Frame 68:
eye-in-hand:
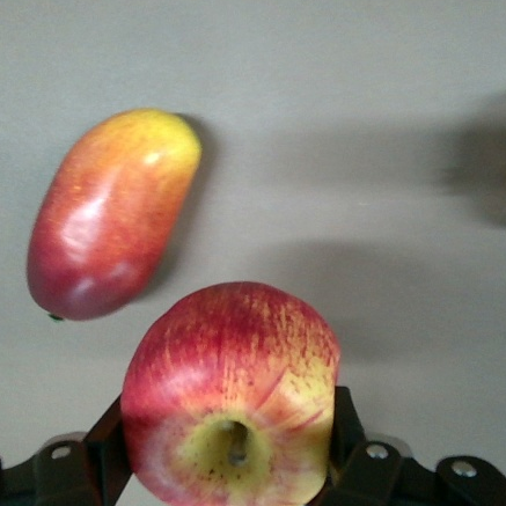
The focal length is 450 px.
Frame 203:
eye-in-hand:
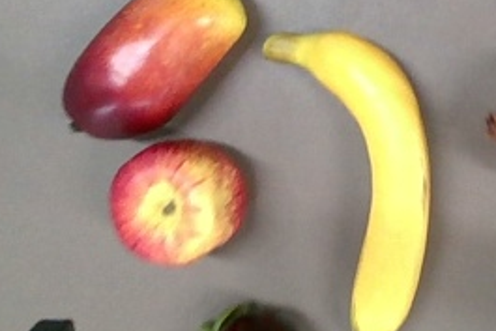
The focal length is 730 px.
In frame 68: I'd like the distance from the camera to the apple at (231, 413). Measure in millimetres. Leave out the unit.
125
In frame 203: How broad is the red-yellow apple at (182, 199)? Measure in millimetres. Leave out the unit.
76
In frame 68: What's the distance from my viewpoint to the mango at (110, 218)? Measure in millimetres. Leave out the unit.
207
